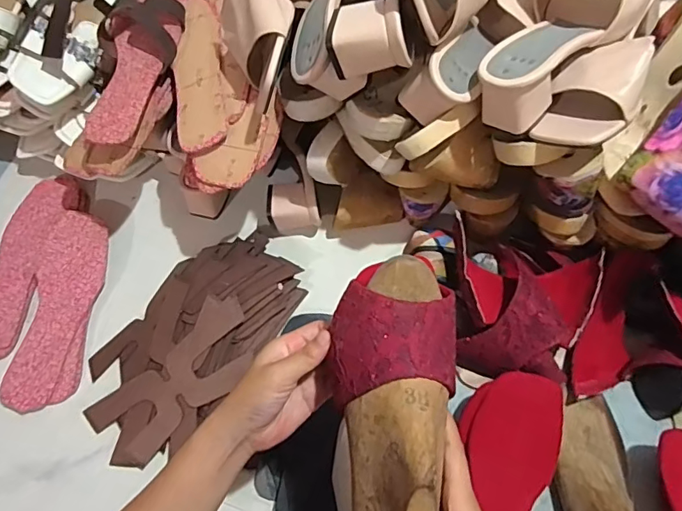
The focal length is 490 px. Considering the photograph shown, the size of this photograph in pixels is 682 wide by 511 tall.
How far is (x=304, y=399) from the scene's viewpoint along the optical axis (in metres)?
0.414

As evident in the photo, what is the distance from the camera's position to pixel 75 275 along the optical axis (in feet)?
1.989

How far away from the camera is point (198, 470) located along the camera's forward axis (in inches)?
14.78

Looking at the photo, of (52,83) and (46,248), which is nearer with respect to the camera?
(52,83)

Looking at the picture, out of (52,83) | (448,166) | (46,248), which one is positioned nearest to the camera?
(448,166)

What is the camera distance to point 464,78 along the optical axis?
452 millimetres

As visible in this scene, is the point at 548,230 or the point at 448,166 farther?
the point at 548,230

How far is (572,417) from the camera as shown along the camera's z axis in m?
0.552

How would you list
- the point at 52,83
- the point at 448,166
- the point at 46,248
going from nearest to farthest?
1. the point at 448,166
2. the point at 52,83
3. the point at 46,248

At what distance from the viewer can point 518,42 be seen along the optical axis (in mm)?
446

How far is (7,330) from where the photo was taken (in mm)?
582

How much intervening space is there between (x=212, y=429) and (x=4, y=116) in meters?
0.525

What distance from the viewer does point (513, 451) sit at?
1.647ft

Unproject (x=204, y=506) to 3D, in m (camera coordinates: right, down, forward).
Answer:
(-0.105, 0.188, 0.378)

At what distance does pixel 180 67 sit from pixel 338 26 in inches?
9.25

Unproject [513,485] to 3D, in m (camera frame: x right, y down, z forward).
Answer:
(0.158, 0.214, 0.488)

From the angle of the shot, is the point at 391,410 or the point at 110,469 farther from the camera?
the point at 110,469

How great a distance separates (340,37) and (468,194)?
0.232 m

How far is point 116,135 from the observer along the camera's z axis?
19.94 inches

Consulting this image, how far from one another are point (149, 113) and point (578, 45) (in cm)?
43.9

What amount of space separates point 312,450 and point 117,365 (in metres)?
0.250

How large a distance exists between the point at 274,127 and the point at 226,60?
10.4 centimetres

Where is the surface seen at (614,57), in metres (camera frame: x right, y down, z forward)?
(0.239, -0.176, 0.446)
